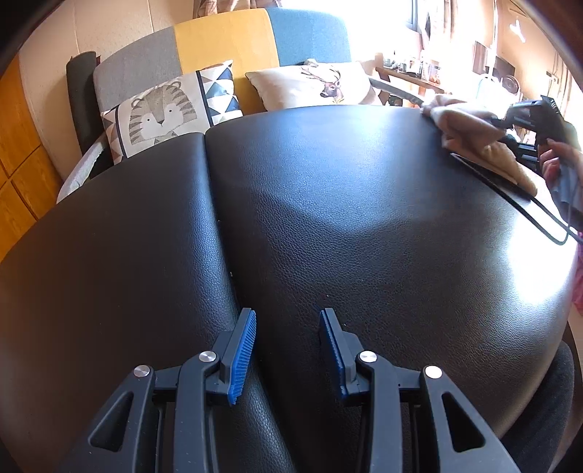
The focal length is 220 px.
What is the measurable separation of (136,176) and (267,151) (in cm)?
20.2

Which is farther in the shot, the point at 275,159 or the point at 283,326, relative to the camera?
the point at 275,159

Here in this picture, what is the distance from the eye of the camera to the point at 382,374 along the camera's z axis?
6.5 centimetres

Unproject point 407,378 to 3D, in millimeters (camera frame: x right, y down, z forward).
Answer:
(46, 48, 67)

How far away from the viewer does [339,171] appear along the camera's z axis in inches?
8.80

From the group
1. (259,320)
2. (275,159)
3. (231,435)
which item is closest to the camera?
(231,435)

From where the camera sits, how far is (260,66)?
0.62 metres

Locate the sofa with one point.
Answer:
(225, 40)

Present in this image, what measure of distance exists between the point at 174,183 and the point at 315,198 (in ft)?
0.56

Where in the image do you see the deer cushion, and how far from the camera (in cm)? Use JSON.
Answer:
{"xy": [313, 83], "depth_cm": 61.5}

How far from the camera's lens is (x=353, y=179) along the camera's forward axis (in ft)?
0.70

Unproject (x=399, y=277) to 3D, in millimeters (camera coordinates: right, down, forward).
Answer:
(82, 16, 147)

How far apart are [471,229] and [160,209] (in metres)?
0.33

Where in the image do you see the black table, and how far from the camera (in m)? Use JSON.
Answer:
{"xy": [364, 218], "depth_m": 0.181}

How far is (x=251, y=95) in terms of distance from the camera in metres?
0.66

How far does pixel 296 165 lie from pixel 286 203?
2.52 inches

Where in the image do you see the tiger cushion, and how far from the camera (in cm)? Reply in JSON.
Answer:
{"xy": [164, 112], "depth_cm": 54.5}

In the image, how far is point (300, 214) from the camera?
0.19 meters

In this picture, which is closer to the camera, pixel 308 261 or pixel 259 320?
pixel 259 320

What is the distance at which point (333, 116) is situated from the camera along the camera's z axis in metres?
0.33

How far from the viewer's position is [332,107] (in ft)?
1.18
